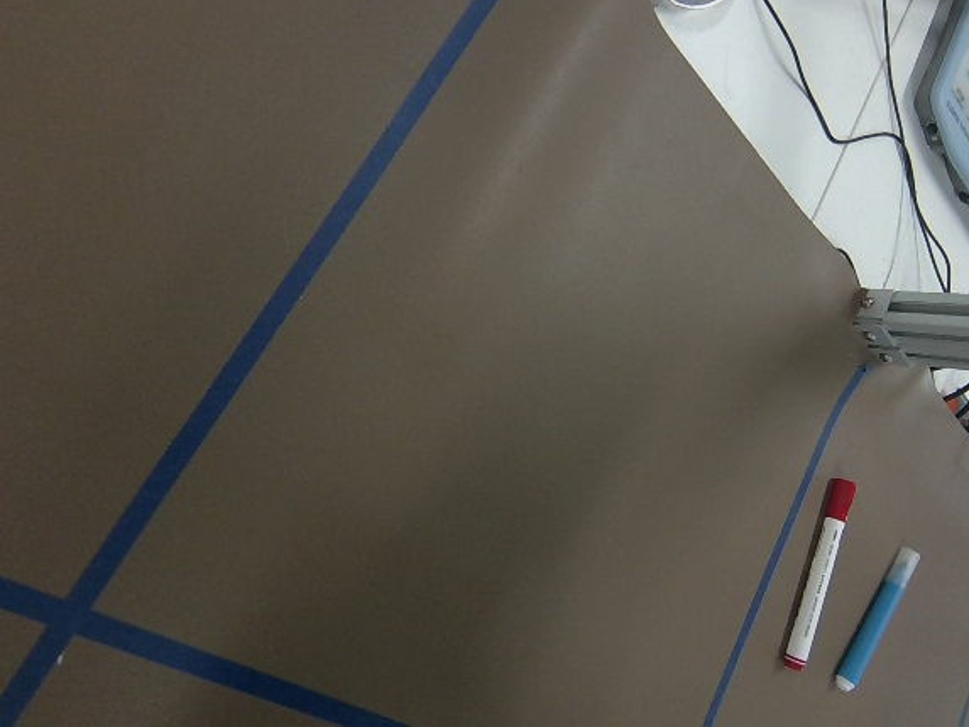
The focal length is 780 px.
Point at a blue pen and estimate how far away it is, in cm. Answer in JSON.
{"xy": [854, 663], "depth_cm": 62.3}
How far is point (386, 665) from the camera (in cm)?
37.9
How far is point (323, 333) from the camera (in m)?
0.348
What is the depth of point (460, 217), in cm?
38.6
